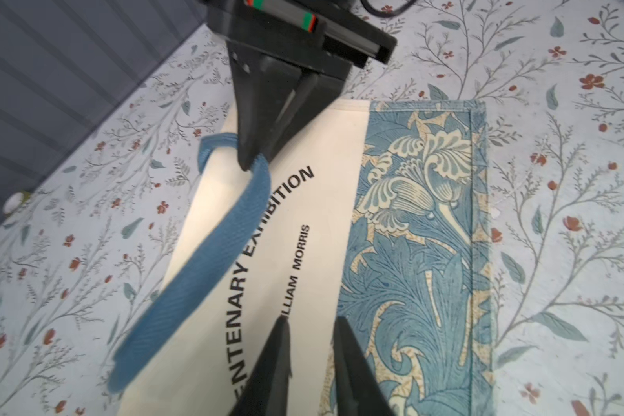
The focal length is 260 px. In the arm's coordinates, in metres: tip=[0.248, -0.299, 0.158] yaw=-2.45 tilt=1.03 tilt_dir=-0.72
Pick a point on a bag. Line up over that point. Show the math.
Bag: pixel (368, 243)
Going straight down, the gripper lands at: (354, 340)
Offset right in the picture ≈ 0.019 m
Offset up in the picture ≈ 0.072 m
Picture right, in the arm's axes = (cos(yaw), sin(yaw)) = (cos(-2.45), sin(-2.45)) = (-0.770, -0.638)
Picture up, in the arm's axes = (-sin(yaw), cos(yaw)) = (0.638, -0.770)
Move = offset right × picture right + offset up × picture up = 0.019 × (-0.770, -0.638) + 0.072 × (0.638, -0.770) = (0.031, -0.068) m
Goal = tip + move = (0.248, -0.299) + (0.031, -0.068) = (0.279, -0.367) m
Length of the move = √(0.031² + (-0.068)²) = 0.075 m
Lined up before moving (within 0.02 m)? 0.075 ≥ 0.02, so no
